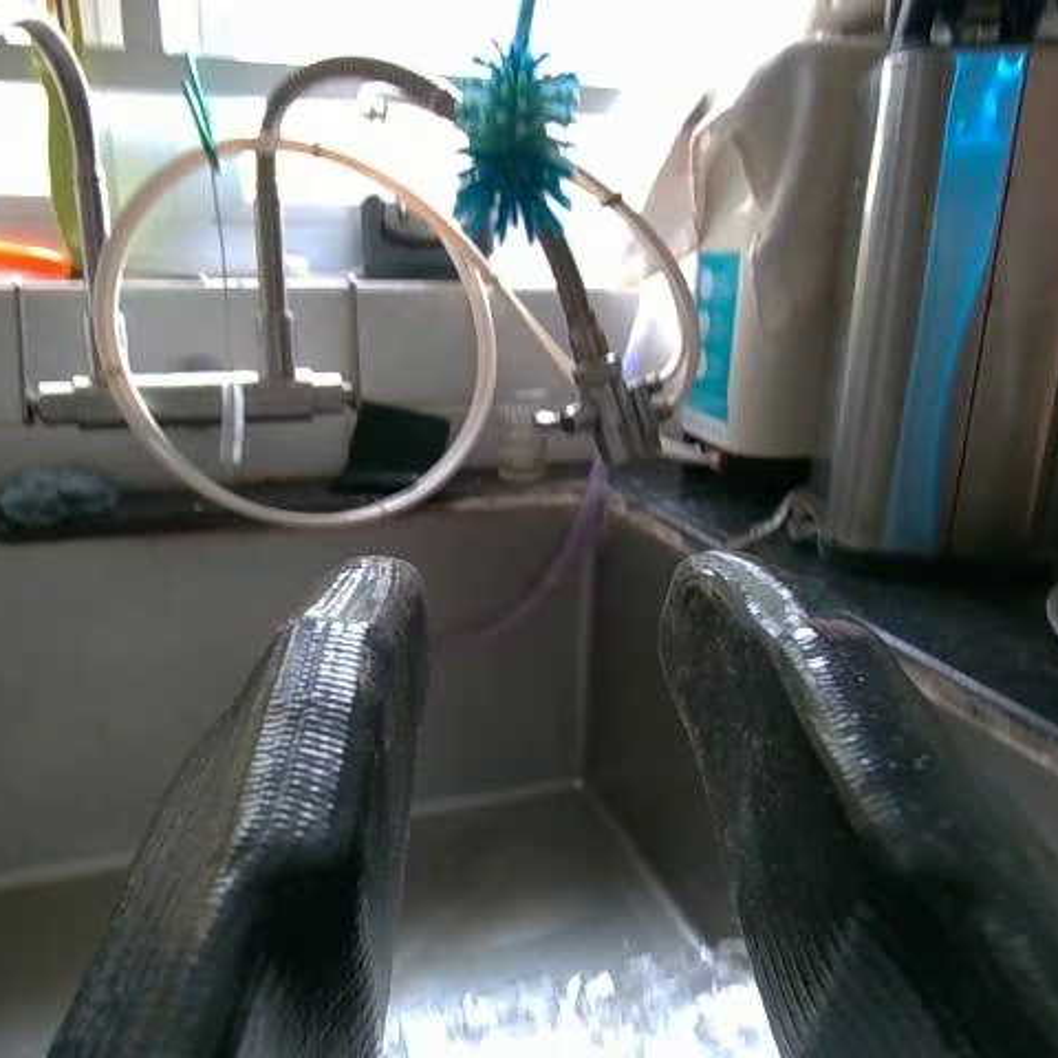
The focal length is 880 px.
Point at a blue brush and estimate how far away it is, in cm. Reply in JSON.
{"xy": [516, 175], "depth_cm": 38.8}
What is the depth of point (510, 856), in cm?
57.4
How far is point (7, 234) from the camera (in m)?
0.541
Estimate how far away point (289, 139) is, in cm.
48.7
